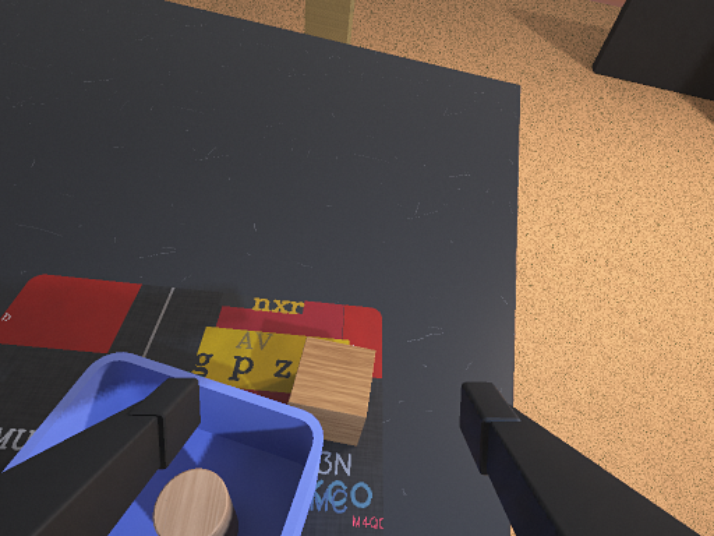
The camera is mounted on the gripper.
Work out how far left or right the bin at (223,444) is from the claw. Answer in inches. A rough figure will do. left 3 in
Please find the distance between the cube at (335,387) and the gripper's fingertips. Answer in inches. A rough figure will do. approx. 4 in
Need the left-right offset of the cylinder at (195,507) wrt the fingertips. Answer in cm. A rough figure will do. left 6 cm
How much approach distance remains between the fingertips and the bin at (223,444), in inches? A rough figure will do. approx. 4 in
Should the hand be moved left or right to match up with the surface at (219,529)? left
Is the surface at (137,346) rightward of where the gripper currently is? nope
